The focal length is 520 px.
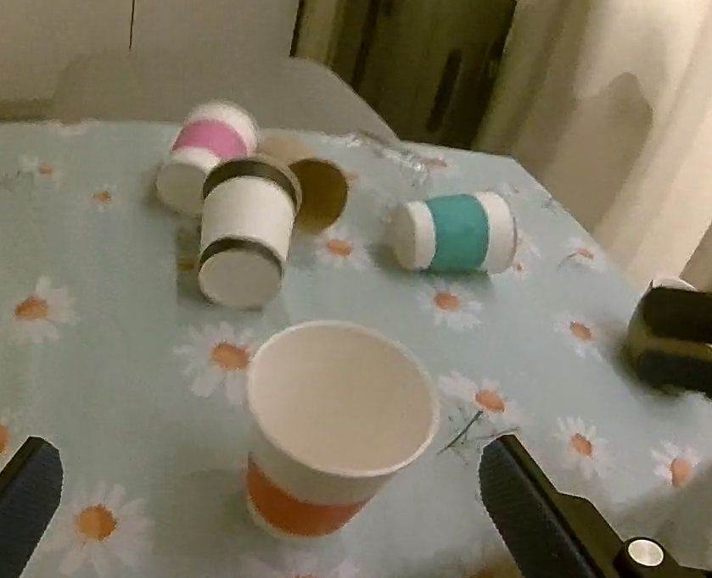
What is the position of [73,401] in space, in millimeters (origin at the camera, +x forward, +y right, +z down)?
(248, -150, 61)

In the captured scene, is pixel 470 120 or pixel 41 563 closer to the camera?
pixel 41 563

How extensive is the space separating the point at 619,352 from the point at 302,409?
13.63 inches

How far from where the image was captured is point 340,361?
21.1 centimetres

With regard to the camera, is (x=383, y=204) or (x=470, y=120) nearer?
(x=383, y=204)

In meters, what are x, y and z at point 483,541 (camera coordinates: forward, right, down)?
(0.254, 0.072, 0.133)

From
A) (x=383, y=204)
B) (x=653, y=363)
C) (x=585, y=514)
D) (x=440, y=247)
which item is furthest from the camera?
(x=383, y=204)

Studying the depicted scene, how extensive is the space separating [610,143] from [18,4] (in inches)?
62.02

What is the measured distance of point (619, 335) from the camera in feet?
1.464

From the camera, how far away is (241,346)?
316 mm

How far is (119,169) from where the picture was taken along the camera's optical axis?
437 mm

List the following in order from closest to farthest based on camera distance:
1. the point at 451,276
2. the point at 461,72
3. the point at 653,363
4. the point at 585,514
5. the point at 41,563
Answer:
the point at 585,514 < the point at 41,563 < the point at 653,363 < the point at 451,276 < the point at 461,72

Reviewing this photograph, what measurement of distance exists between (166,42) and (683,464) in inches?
61.65

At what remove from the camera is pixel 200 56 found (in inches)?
34.27

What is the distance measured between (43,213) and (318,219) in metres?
0.225

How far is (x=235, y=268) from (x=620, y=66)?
100.6cm

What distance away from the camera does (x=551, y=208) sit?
0.621 meters

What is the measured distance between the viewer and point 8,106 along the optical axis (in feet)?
4.201

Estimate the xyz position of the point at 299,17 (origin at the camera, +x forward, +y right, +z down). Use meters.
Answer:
(1.462, -0.148, -0.839)

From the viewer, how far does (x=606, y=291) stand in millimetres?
502

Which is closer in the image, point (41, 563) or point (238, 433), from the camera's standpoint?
point (41, 563)

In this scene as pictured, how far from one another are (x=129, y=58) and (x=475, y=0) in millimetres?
790

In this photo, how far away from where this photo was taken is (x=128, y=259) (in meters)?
0.347
